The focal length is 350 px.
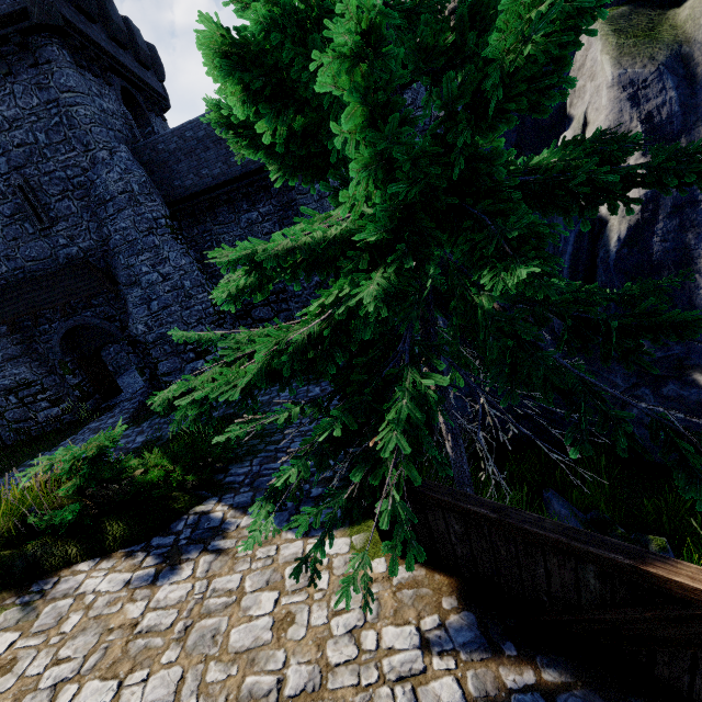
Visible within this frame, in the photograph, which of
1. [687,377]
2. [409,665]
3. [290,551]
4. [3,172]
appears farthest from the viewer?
[3,172]

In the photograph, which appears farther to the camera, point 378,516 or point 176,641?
point 176,641

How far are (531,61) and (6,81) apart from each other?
19.3 meters

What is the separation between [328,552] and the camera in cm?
445

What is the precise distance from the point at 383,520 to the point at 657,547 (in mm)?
3961

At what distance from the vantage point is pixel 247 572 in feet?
14.2

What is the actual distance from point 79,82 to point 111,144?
6.93ft

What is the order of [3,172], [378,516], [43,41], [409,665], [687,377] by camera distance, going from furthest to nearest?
[3,172] → [43,41] → [687,377] → [409,665] → [378,516]

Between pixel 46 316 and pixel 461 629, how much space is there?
19.8 m

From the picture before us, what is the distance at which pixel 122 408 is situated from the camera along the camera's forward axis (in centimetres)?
1650

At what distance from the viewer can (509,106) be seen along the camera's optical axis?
203cm

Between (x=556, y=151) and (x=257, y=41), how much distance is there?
9.47ft

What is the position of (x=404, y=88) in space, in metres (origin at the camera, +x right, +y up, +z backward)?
(1.32, 6.52, -8.71)

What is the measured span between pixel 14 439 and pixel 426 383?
2143 centimetres

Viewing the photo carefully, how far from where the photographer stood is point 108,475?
18.9ft

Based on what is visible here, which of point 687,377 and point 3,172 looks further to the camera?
point 3,172

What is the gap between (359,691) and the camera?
296 centimetres

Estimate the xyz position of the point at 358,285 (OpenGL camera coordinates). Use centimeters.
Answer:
(5, 46, -248)

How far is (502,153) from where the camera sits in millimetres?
2445

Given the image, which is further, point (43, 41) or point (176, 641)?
point (43, 41)

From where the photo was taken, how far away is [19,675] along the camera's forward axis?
3.44m

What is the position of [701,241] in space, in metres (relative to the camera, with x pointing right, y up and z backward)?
(4.95, 1.54, -4.96)

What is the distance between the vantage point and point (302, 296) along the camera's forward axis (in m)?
16.4
